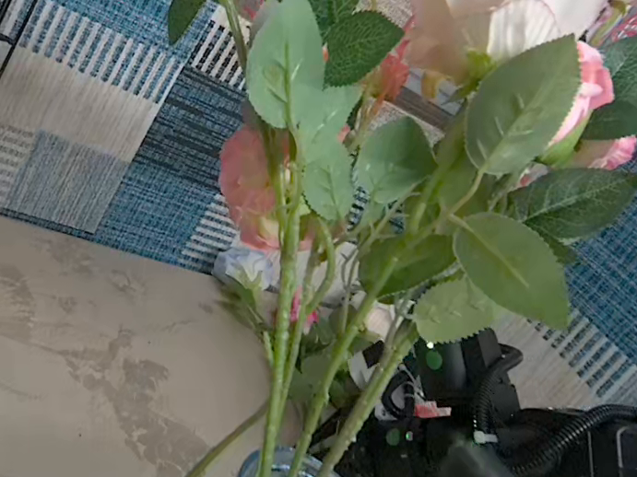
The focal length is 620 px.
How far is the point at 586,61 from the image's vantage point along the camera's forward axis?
0.325 m

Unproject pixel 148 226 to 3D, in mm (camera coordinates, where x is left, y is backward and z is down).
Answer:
(240, -842, -16)

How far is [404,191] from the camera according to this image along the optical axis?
1.029 feet

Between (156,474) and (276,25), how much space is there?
1.542 ft

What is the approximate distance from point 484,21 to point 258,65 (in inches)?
4.13

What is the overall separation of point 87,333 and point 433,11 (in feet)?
1.661

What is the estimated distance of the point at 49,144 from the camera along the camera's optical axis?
2.300ft

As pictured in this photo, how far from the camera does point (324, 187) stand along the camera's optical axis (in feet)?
0.997

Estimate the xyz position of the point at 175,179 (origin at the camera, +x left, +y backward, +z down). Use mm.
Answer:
(197, -821, -76)

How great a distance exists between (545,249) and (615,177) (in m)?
0.097

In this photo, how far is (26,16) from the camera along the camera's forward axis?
1.961ft

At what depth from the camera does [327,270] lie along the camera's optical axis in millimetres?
349

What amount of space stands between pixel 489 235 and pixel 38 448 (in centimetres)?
41.4

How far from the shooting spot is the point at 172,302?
79.3 centimetres

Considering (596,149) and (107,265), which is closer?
(596,149)

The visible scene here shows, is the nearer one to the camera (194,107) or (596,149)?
(596,149)

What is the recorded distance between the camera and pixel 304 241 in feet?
1.082

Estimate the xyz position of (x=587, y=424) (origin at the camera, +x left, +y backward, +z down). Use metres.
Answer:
(-0.185, -0.540, 0.120)

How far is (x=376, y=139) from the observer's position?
309mm

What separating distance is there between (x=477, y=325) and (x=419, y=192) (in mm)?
76
